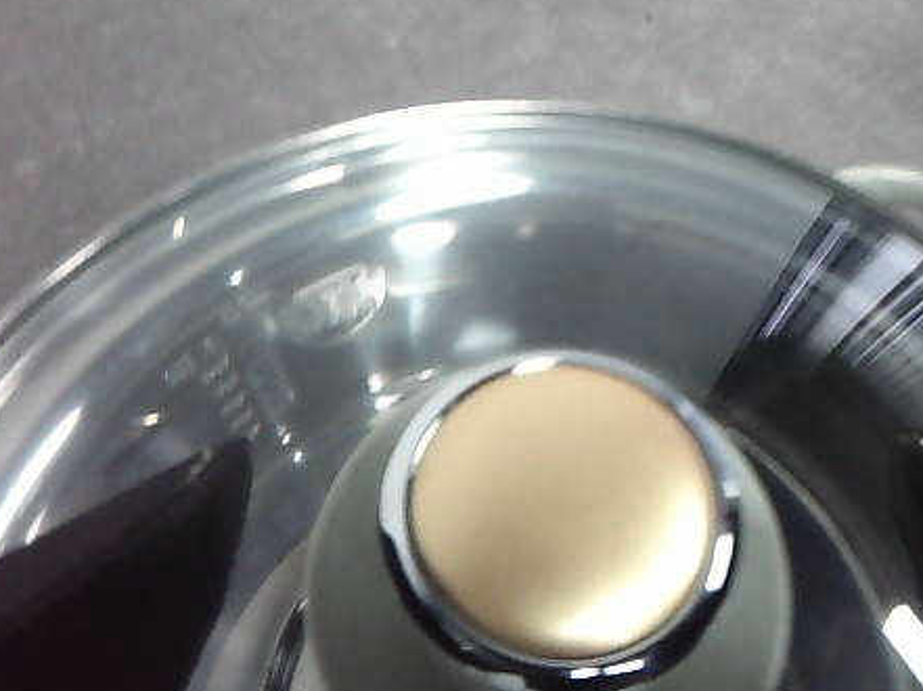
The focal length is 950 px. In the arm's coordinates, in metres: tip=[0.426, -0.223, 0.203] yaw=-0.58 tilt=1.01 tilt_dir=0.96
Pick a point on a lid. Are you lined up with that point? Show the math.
Lid: pixel (291, 300)
Spot straight below the gripper: (573, 463)
Error right in the image ≈ -0.063 m
Error up in the image ≈ 0.070 m
Image right, in the arm's axes = (cos(yaw), sin(yaw)) = (cos(-0.58), sin(-0.58)) = (0.836, -0.548)
Image up, in the arm's axes = (-sin(yaw), cos(yaw)) = (0.548, 0.836)
Move = error right × image right + error up × image up = -0.063 × (0.836, -0.548) + 0.070 × (0.548, 0.836) = (-0.014, 0.093) m
New position = tip + move = (0.426, -0.223) + (-0.014, 0.093) = (0.412, -0.130) m
Length of the move = √((-0.014)² + 0.093²) = 0.094 m
Lined up (within 0.02 m)? 0.094 ≥ 0.02, so no
